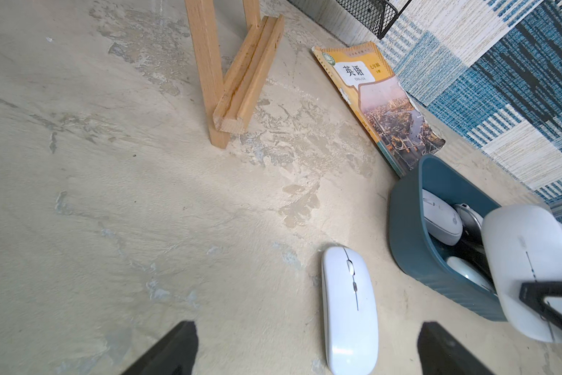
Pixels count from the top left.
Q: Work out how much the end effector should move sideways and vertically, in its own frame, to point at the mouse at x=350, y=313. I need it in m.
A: right 0.034, then down 0.098
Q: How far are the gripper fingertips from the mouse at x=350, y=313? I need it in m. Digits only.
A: 0.135
